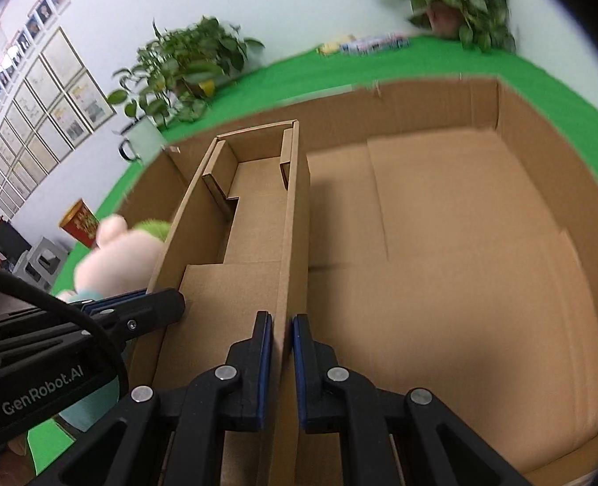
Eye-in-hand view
whats closer to the camera the point at <69, 112> or the point at <272, 126> The point at <272, 126> is the nearer one.
Camera-to-point at <328, 41> range? Somewhere near 81.2 centimetres.
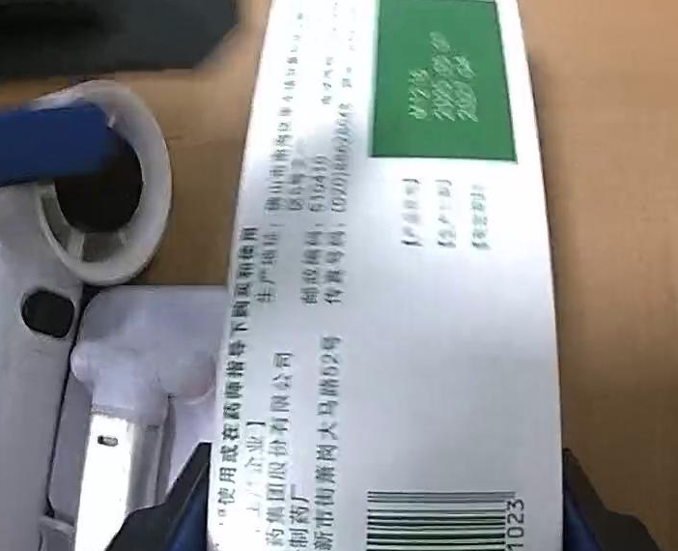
Camera-to-point at <172, 530> range? Somewhere near 8.5 centimetres.
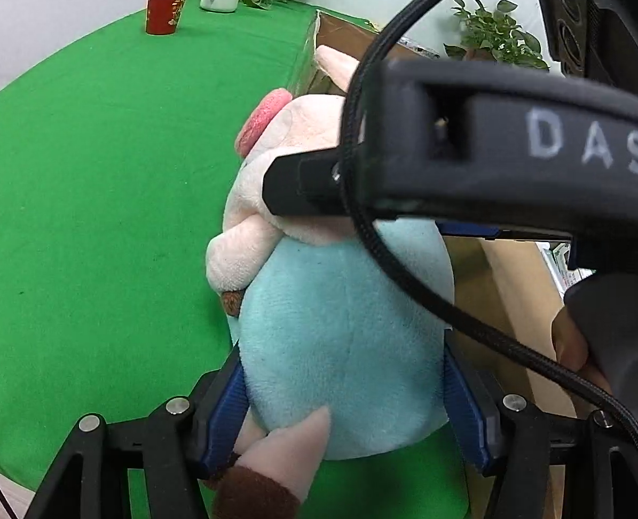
Camera-to-point at <528, 24> range? Somewhere near 93.7 centimetres.
